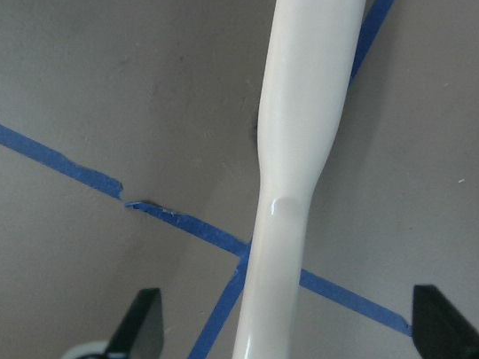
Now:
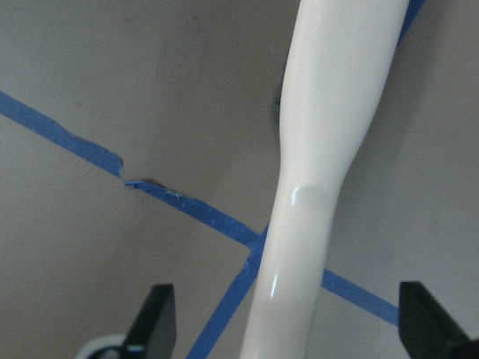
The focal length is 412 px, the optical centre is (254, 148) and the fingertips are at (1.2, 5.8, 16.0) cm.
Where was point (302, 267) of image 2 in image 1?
[282, 268]
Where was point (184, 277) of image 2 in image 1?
[182, 287]
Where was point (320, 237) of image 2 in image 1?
[297, 241]
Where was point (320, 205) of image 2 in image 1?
[295, 214]
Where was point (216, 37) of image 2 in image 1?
[200, 74]
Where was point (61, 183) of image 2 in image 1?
[68, 207]
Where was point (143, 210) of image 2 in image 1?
[142, 228]
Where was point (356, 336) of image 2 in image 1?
[338, 330]
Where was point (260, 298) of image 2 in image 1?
[247, 299]
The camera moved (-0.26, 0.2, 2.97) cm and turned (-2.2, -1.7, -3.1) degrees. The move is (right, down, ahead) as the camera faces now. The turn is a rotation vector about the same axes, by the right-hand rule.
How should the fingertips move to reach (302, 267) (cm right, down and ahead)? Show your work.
In image 1: (282, 268)
Lens distortion: small
Corrected for the turn = (282, 268) rotated by (2.2, 1.7, 3.1) degrees = (288, 253)
Parallax in x = 288 - 302 = -14 px
Pixels from centre = 288 - 254 = 34 px
Depth = (focal length * move right - pixels from centre * move ahead) / parallax = (412 * (-0.26) - 34 * 2.97) / (-14) = (-107.12 - 100.98) / (-14) = -208.1 / (-14) = 14.9 cm
Right of the camera = (x - centre x) * depth / focal length = (302 - 254) * 14.9 / 412 = 1.7 cm
Down from the camera = (y - centre y) * depth / focal length = (267 - 148) * 14.9 / 412 = 4.3 cm
From the fingertips = (right, down, depth) - fingertips = (1.7, 4.3, 14.9) - (1.2, 5.8, 16.0) = (0.5, -1.5, -1.1) cm
If I closed now, would that point be between the fingertips? maybe
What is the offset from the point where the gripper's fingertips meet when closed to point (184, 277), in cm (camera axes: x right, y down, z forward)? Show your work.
In image 1: (182, 287)
Lens distortion: small
Corrected for the turn = (182, 287) rotated by (2.2, 1.7, 3.1) degrees = (188, 265)
Parallax in y = 265 - 277 = -12 px
Pixels from centre = 265 - 148 = 117 px
Depth = (focal length * move down - pixels from centre * move ahead) / parallax = (412 * 0.2 - 117 * 2.97) / (-12) = (82.4 - 347.49) / (-12) = -265.09 / (-12) = 22.1 cm
Right of the camera = (x - centre x) * depth / focal length = (184 - 254) * 22.1 / 412 = -3.8 cm
Down from the camera = (y - centre y) * depth / focal length = (277 - 148) * 22.1 / 412 = 6.9 cm
From the fingertips = (right, down, depth) - fingertips = (-3.8, 6.9, 22.1) - (1.2, 5.8, 16.0) = (-5.0, 1.1, 6.1) cm
If I closed now, would that point be between the fingertips? no
